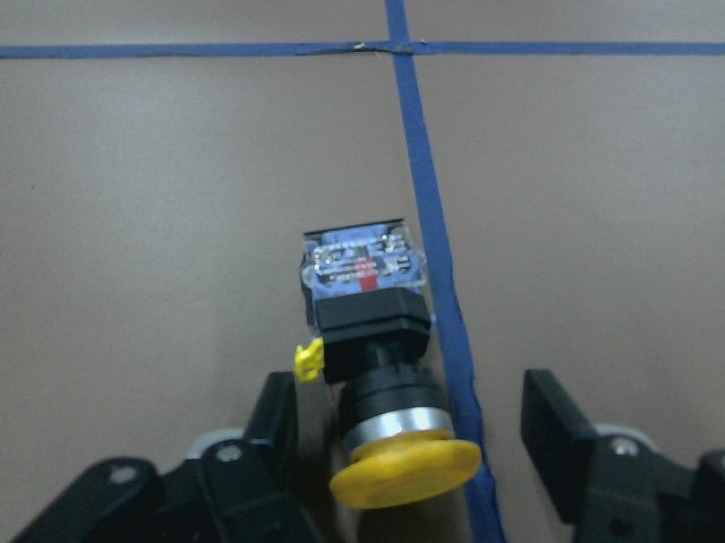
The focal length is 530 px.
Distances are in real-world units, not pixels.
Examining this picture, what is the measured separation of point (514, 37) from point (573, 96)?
1.88 inches

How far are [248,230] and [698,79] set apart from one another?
0.229m

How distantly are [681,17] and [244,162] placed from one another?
25.1 centimetres

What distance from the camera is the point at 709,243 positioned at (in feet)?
0.670

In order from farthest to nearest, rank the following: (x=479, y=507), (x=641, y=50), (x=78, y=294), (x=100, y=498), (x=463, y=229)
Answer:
(x=641, y=50) > (x=463, y=229) > (x=78, y=294) > (x=479, y=507) > (x=100, y=498)

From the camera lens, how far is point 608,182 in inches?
8.59

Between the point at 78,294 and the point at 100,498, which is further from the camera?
the point at 78,294

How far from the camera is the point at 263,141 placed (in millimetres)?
218

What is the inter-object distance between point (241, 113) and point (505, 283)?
0.431ft

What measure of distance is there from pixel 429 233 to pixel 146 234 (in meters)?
0.103

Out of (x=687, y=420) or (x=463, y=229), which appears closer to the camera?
(x=687, y=420)

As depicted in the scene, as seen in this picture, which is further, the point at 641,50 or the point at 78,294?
the point at 641,50

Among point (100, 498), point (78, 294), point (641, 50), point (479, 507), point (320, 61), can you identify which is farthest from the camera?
point (641, 50)

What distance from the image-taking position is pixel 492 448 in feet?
0.518

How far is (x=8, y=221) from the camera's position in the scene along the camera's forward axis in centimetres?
19.0

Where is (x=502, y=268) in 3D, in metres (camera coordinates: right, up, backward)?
(0.047, 0.000, -0.192)

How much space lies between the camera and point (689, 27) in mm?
283

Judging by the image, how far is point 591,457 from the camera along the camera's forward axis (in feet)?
0.368

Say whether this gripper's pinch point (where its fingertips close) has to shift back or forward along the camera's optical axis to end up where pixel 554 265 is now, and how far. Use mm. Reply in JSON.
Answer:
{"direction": "forward", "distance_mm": 35}

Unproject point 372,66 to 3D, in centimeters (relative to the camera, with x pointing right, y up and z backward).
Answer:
(0.0, 9.6, -24.9)

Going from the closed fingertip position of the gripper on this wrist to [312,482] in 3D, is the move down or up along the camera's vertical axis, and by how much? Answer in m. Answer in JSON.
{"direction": "down", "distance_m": 0.022}

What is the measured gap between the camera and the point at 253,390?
16.3cm

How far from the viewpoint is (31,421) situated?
0.154 meters

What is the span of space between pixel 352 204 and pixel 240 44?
109 millimetres

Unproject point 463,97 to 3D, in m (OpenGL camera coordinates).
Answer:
(0.042, 0.078, -0.241)

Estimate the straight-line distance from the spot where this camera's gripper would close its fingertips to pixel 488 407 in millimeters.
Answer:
26

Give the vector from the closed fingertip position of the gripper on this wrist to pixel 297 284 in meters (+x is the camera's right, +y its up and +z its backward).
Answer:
(-0.037, 0.033, -0.025)
